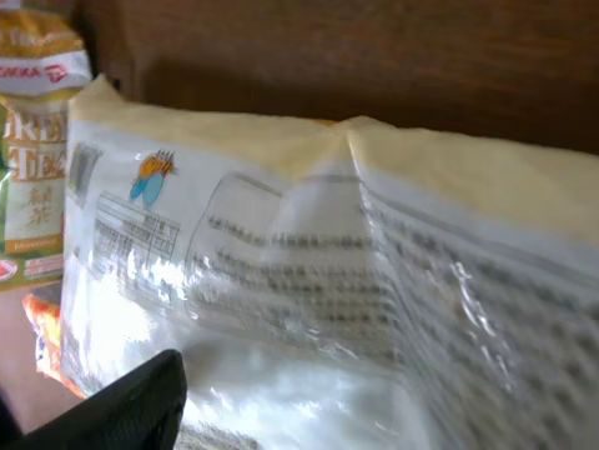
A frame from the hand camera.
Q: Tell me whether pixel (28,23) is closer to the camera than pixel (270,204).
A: no
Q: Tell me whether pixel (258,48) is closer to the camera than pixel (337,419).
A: no
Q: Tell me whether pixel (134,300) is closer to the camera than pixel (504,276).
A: no
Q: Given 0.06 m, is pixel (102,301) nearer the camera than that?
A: no
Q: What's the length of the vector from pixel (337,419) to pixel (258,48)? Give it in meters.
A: 0.114 m
